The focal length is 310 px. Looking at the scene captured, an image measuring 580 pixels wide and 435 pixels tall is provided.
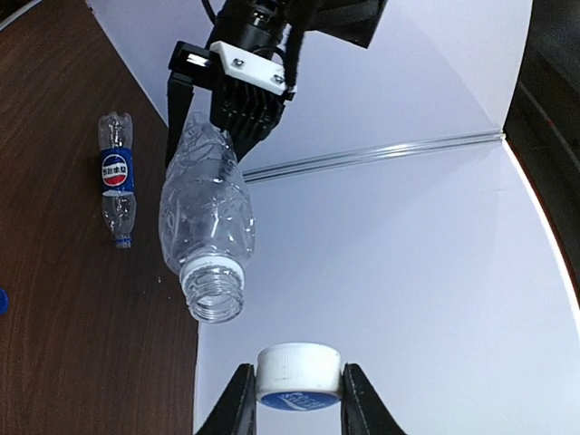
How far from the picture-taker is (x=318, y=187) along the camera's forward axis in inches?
34.63

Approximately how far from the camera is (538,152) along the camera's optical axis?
7.502 ft

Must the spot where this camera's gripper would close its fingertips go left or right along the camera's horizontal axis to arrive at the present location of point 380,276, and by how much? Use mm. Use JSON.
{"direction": "right", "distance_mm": 200}

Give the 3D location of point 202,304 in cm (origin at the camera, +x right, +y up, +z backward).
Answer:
(-4.1, -4.0, -12.9)

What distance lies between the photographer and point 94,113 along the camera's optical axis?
45.0cm

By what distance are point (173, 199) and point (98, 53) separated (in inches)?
20.52

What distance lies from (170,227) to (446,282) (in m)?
0.661

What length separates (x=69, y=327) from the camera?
33.8 centimetres

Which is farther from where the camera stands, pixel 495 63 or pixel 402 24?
pixel 495 63

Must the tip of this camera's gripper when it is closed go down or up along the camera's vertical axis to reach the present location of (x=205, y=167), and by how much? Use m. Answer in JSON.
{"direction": "up", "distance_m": 0.083}

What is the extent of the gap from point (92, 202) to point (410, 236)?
694 millimetres

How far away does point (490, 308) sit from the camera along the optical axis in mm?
580

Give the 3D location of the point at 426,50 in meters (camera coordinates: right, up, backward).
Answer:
(0.306, 0.384, -0.598)

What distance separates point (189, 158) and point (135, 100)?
0.524m

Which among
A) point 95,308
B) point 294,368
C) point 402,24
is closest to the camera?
point 294,368

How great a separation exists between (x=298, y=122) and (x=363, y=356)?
0.596 meters

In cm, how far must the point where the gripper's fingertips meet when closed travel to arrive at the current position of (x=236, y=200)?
10.4

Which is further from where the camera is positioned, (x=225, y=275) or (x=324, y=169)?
(x=324, y=169)

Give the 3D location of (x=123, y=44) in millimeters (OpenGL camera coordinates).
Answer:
(-373, 373, -528)

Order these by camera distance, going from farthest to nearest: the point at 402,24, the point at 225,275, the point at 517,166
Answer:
the point at 517,166 → the point at 402,24 → the point at 225,275

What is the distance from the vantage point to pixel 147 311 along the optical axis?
1.721 feet

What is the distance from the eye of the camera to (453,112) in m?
0.752

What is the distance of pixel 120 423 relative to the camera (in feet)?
1.214

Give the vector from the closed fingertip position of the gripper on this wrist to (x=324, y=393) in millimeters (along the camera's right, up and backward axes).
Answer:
(7, 3, 13)

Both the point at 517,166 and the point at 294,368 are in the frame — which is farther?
the point at 517,166

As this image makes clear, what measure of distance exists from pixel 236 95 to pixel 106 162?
398mm

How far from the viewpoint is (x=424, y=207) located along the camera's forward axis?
76.3 cm
